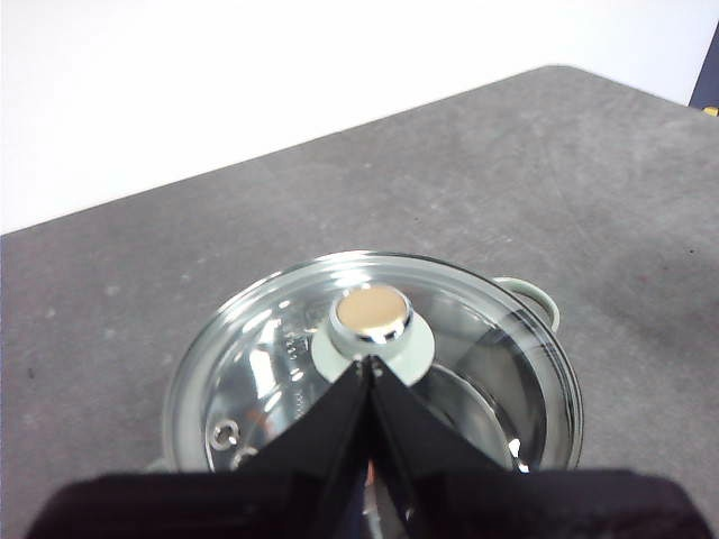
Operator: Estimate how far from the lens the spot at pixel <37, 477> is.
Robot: 418 millimeters
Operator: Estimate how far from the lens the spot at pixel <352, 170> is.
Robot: 766 millimeters
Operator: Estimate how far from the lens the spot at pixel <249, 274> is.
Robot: 593 millimeters
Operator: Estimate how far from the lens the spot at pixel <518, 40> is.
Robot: 989 millimeters
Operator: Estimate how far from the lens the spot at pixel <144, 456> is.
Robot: 430 millimeters
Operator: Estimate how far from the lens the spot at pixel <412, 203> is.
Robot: 691 millimeters
